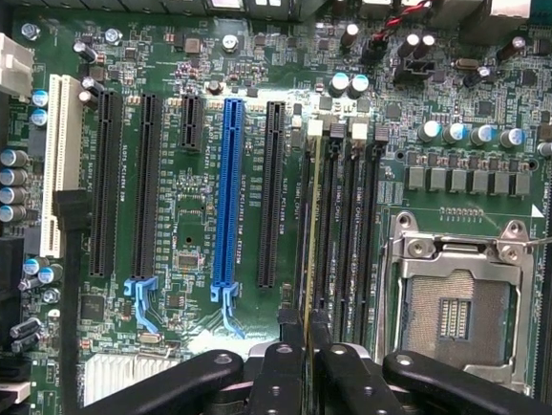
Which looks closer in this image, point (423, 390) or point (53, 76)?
point (423, 390)

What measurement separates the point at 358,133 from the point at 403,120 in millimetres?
34

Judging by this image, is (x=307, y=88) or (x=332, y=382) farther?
(x=307, y=88)

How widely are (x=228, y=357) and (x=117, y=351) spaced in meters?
0.119

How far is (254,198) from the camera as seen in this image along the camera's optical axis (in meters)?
0.189

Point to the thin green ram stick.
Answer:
(307, 259)

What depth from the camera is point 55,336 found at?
19.3 centimetres

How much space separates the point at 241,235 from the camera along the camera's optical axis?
0.190m

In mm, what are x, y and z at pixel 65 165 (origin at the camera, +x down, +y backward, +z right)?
(-20, -177, -100)

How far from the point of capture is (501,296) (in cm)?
18.5

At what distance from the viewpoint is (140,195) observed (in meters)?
0.183

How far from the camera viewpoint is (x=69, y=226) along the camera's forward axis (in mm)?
170

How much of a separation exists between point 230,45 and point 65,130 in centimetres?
8.9

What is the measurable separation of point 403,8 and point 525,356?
0.594 ft

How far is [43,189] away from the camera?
17.6 centimetres

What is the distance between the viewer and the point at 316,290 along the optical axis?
18.7cm

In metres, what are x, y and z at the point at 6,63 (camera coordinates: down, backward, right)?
(-0.066, -0.170, -0.123)

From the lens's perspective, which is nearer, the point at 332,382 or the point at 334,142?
the point at 332,382

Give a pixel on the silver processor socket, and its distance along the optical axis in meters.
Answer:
(461,307), 0.187 meters
